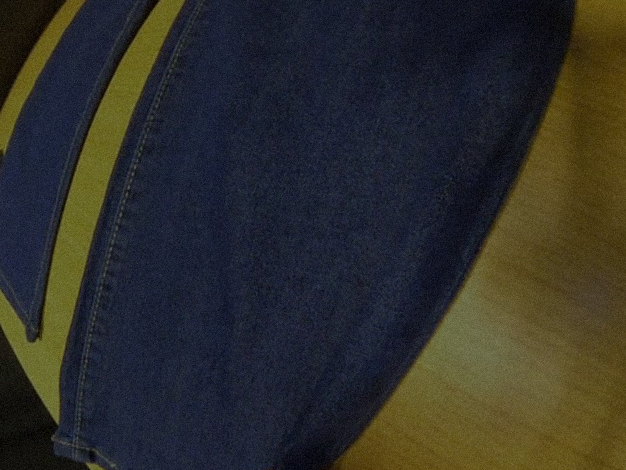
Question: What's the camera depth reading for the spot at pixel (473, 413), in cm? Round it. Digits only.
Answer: 10

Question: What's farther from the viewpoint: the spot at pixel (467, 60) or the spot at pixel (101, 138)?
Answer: spot at pixel (101, 138)

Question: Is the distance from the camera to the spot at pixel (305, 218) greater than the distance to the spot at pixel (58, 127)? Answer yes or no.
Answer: No

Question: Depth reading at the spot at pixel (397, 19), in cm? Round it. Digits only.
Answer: 13

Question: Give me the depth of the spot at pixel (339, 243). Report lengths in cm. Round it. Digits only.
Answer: 13

